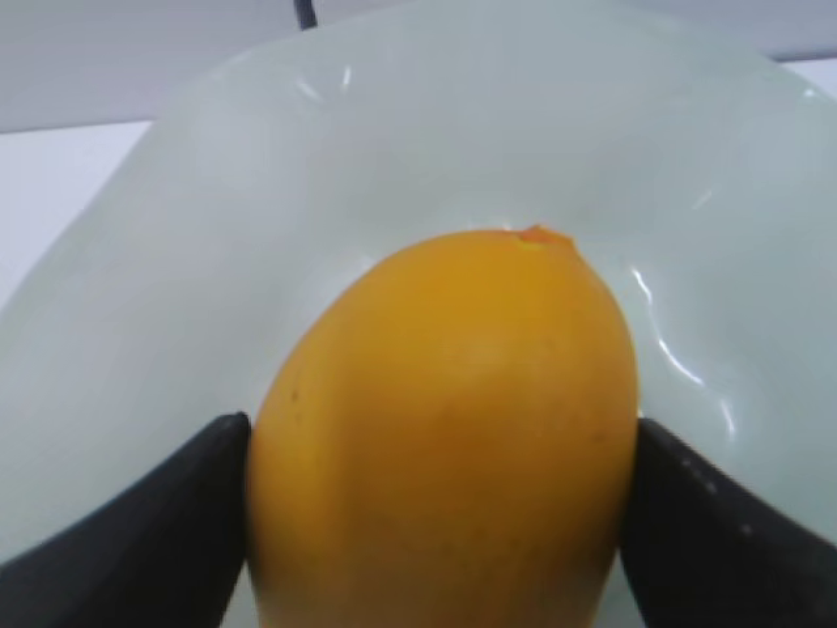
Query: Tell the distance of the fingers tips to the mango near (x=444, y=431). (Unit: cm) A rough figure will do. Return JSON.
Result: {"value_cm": 4}
